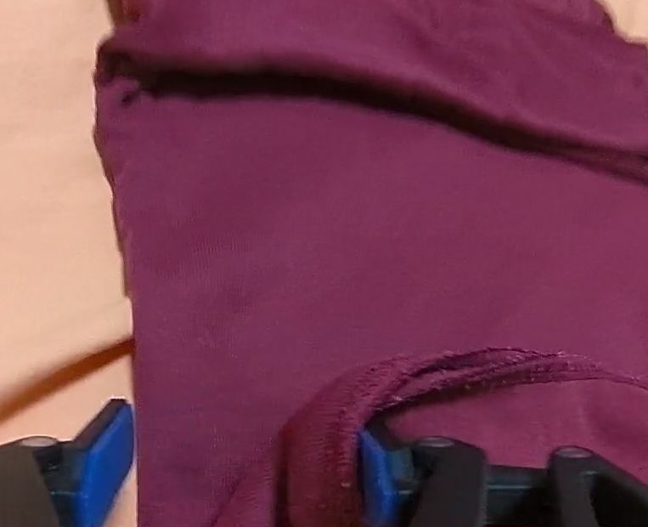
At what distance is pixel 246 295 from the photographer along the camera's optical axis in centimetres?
23.7

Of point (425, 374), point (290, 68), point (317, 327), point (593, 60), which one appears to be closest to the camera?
point (425, 374)

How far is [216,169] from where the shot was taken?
25.8cm

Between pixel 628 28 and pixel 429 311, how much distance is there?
41.2 centimetres

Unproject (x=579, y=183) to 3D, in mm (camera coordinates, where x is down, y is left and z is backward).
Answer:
(-50, -163, -377)

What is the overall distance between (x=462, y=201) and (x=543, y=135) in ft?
0.33

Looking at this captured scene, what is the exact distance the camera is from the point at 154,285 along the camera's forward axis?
0.22 m

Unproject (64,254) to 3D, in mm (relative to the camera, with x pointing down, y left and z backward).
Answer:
(-3, 93, -215)

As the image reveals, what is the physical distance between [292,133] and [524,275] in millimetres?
137

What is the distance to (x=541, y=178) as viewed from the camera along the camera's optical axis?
0.36 metres

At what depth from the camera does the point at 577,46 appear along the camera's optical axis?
0.44 metres

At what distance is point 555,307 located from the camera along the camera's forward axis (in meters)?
0.32

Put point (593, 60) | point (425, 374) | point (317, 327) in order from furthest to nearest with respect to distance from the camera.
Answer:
point (593, 60)
point (317, 327)
point (425, 374)

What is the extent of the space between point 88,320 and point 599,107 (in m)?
0.38

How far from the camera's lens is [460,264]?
0.972 ft

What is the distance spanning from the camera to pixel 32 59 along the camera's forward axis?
0.24 meters

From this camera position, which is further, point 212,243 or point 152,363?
point 212,243

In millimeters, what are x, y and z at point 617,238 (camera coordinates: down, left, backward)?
(-16, -187, -370)

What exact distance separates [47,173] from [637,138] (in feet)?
1.32

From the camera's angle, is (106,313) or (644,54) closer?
(106,313)

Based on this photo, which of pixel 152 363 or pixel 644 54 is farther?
pixel 644 54

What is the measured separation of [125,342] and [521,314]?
0.19 metres

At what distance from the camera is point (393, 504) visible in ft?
0.31
